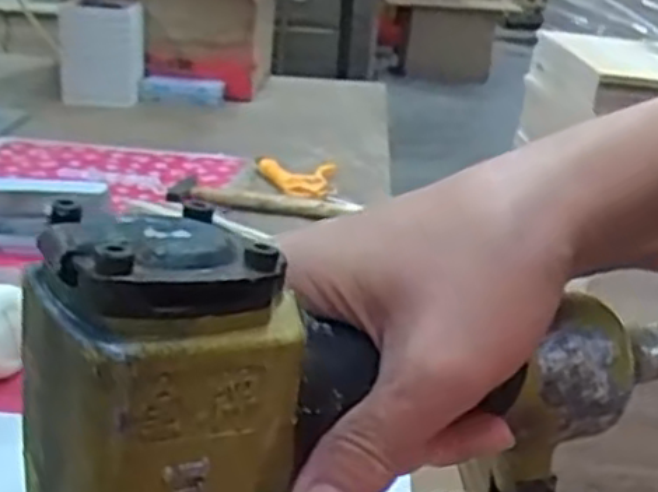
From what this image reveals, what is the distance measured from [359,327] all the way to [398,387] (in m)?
0.022

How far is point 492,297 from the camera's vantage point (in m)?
0.239

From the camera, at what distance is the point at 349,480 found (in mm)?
238

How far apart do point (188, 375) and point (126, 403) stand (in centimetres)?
1.5

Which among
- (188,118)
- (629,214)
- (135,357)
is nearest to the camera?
(135,357)

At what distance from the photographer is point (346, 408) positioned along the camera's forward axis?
245mm

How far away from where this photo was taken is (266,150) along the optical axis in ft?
3.900

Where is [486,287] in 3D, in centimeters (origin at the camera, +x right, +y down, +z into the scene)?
(4.1, 1.1, 23.9)

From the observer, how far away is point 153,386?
0.196 metres

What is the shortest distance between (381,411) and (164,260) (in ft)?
0.241

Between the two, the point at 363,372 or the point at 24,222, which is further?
the point at 24,222

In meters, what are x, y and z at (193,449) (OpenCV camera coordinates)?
(-0.031, 0.047, 0.207)

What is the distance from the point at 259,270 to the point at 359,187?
2.916 ft

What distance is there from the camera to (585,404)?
0.290 meters

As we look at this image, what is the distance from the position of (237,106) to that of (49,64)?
482 millimetres

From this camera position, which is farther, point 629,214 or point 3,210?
point 3,210

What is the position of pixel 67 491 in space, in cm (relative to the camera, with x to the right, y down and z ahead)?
(-6.0, 5.6, 20.3)

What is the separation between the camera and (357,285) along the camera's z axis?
24.7 cm

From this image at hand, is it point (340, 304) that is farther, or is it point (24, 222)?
point (24, 222)

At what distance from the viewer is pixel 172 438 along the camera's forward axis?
0.668 ft

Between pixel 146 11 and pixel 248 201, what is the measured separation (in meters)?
0.574

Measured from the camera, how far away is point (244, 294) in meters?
0.207

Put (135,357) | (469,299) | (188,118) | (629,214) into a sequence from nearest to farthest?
(135,357), (469,299), (629,214), (188,118)
